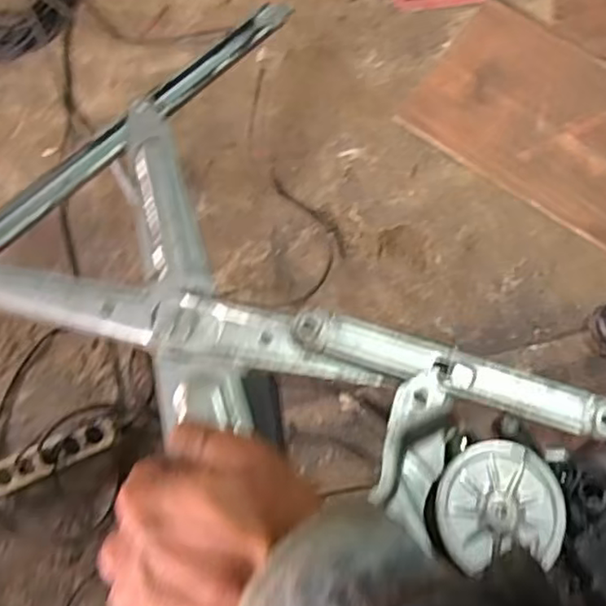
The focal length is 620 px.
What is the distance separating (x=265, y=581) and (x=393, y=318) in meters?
1.017

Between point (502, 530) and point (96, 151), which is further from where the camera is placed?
point (96, 151)

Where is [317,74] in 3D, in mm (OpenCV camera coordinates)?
(34, -550, 1435)

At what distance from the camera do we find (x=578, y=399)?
0.306 meters

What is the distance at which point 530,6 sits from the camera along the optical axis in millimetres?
1450

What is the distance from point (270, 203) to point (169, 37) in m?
0.547

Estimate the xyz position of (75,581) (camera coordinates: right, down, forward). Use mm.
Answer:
(-402, 489, 1193)

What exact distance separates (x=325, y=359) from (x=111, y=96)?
1.377m

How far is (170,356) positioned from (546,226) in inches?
43.96

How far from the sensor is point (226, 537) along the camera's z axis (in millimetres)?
265

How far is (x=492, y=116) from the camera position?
1.339 meters

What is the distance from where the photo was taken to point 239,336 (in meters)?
0.338

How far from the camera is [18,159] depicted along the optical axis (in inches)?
58.62

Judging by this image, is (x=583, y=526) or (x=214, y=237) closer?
(x=583, y=526)

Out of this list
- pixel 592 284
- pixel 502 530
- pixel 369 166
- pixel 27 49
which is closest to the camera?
pixel 502 530

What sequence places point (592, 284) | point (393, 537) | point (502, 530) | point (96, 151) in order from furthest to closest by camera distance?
point (592, 284) → point (96, 151) → point (502, 530) → point (393, 537)

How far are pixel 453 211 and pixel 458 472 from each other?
1077 mm

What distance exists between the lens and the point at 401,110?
4.517ft

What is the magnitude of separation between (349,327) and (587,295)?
1.055 meters

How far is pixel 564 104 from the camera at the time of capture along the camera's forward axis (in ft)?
4.352

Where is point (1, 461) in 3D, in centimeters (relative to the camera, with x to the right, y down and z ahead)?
(-56.7, 29.3, 124.9)

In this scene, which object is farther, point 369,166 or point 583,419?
point 369,166

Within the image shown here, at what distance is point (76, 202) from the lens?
1438mm
